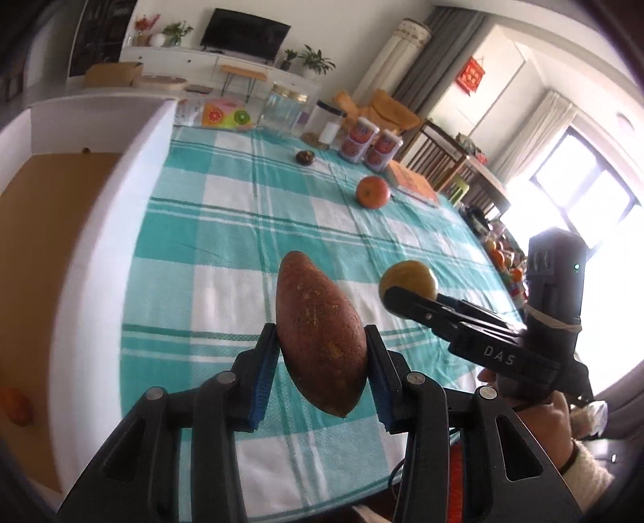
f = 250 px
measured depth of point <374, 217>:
19.2 in
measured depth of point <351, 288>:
13.0 in
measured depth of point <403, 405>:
2.7 in
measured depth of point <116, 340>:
5.9 in
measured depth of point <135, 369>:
6.0 in
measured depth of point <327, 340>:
3.7 in
